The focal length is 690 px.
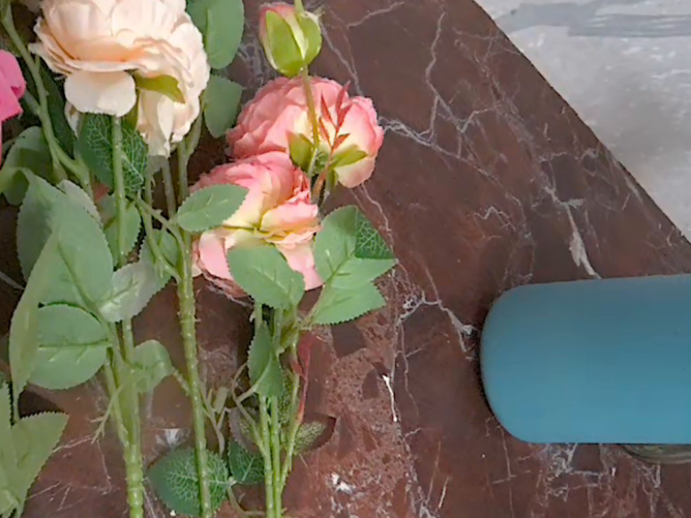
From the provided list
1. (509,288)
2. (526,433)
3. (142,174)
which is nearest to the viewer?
(142,174)

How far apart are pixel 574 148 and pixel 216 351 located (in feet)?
1.28

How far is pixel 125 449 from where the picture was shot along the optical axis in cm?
27.9

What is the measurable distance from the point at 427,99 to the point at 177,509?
12.10 inches

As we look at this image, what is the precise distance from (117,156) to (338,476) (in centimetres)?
21.2

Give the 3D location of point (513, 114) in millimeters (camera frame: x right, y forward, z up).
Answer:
(116, 569, 99)

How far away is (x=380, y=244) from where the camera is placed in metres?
0.32

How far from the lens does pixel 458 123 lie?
52.0 cm

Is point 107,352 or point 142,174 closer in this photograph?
point 107,352

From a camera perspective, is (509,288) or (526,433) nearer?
(526,433)

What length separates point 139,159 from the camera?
0.970 feet

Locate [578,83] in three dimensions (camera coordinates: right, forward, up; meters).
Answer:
(0.179, 0.637, 0.132)

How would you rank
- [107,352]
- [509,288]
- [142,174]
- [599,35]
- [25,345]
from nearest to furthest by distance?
[25,345], [107,352], [142,174], [509,288], [599,35]

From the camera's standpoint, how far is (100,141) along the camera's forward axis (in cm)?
28.0

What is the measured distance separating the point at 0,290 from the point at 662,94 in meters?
0.55

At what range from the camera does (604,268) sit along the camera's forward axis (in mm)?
637

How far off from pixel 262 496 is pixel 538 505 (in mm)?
250

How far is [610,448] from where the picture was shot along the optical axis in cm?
60.7

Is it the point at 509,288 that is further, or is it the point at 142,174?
the point at 509,288

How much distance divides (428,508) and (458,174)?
0.21 metres

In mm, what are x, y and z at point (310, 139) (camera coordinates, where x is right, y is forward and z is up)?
(-20, 344, 53)

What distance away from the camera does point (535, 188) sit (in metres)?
0.58

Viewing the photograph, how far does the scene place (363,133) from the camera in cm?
35.6
